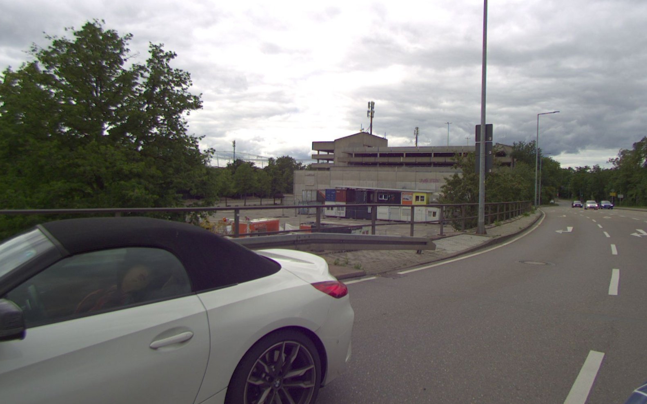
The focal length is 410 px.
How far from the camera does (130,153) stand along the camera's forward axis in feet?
53.2

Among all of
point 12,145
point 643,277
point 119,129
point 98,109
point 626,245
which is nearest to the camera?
point 643,277

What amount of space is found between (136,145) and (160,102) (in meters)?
3.68

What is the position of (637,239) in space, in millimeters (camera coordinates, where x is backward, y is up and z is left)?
(-14624, -1308, -11268)

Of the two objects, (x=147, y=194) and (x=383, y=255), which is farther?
(x=147, y=194)

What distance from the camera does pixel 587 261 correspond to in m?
9.51

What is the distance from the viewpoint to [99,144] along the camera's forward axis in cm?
1547

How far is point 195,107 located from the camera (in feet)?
59.9

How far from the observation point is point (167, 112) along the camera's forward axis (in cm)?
1819

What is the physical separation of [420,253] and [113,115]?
14.3 metres

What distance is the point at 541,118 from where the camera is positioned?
156 feet

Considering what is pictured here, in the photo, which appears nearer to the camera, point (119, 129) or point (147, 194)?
point (147, 194)

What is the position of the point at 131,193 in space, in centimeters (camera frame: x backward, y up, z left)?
(-1369, 29, 649)

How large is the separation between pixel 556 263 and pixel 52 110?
16.4 m

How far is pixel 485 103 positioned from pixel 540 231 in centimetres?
681

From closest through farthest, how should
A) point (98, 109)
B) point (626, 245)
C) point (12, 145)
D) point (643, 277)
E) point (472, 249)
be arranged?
point (643, 277)
point (472, 249)
point (626, 245)
point (12, 145)
point (98, 109)

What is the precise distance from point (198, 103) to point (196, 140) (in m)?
2.54

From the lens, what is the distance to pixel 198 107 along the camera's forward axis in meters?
18.2

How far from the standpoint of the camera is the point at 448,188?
107 feet

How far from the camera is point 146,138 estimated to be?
60.0 feet

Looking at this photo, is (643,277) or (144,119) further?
(144,119)

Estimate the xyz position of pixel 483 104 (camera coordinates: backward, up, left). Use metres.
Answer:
(-14.23, 3.31, -5.65)

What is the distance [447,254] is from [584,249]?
4837mm
